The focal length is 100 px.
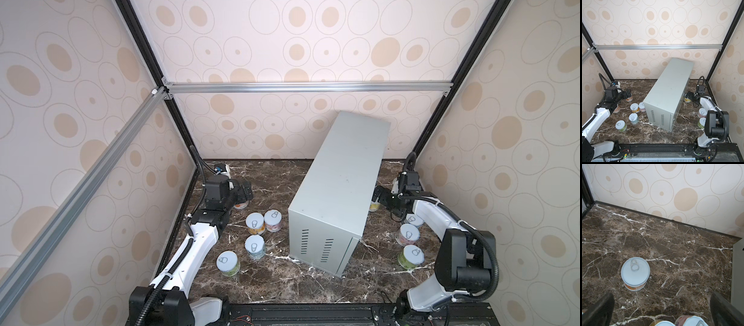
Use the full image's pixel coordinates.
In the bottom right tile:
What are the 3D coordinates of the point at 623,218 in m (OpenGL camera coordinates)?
(-0.174, 0.107, -0.418)

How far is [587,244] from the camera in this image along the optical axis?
32.5 cm

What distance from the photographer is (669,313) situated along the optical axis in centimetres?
28.4

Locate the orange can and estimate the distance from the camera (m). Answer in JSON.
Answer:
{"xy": [635, 271], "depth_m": 0.259}

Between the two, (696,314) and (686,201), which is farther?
(686,201)

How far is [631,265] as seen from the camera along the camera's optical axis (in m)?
0.264

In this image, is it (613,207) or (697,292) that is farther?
(613,207)

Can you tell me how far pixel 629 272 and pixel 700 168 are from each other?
40.3cm

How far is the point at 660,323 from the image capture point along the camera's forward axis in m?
0.217

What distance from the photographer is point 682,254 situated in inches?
15.68

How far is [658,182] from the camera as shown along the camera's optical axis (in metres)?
0.386

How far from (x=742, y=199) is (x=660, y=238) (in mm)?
388

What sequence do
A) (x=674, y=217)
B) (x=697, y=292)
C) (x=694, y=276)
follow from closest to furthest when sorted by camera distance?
(x=697, y=292), (x=694, y=276), (x=674, y=217)

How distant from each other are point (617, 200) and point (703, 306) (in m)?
0.534

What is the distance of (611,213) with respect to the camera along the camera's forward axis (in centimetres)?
41.6

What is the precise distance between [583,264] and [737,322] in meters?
0.369

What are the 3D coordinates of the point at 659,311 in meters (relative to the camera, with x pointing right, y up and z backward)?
(-0.010, -0.176, -0.280)

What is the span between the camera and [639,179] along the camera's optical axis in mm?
381
